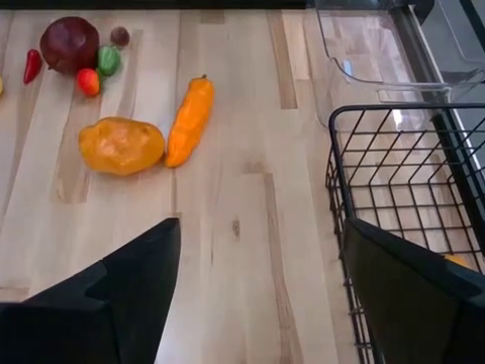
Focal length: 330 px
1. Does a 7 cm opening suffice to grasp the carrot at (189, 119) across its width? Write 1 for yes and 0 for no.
1
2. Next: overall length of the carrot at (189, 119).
Approximately 12.4 cm
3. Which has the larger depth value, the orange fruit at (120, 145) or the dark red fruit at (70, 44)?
The dark red fruit
